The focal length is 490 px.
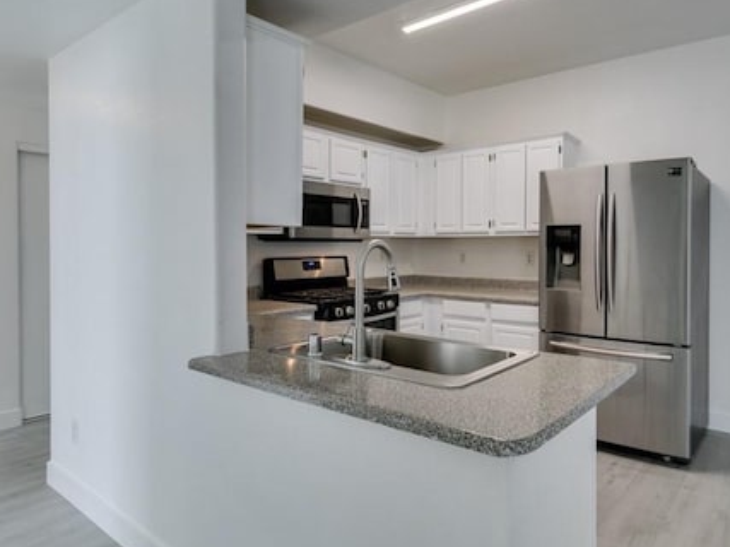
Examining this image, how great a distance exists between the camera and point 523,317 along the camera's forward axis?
3755 millimetres

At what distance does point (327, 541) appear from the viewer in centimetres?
152

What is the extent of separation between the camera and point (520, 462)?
114 centimetres

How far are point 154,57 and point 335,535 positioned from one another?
1955mm

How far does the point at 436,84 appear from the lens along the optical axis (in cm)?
453

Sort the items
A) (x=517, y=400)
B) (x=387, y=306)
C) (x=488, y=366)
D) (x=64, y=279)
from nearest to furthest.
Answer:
(x=517, y=400) < (x=488, y=366) < (x=64, y=279) < (x=387, y=306)

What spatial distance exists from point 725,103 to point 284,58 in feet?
10.3

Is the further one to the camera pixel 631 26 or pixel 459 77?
pixel 459 77

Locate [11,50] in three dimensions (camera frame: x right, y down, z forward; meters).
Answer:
(-1.89, -1.22, 2.93)

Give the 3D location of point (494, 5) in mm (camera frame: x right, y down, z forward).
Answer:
(820, -1686, 2925)

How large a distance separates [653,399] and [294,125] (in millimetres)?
2632

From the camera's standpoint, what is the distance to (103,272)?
2.56 meters

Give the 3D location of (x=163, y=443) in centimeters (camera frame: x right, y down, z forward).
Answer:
(-80, 69, 222)

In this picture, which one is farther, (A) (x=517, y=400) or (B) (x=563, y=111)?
(B) (x=563, y=111)

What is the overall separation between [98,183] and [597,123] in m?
3.52

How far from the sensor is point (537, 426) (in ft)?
3.60

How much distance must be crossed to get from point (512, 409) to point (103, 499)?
7.45 ft

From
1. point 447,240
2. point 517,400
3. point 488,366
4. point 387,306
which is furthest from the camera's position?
point 447,240

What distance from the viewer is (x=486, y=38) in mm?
3402

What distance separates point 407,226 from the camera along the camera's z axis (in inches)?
180

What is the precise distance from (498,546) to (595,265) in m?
2.38

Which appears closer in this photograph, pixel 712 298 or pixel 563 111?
pixel 712 298

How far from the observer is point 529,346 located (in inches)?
149
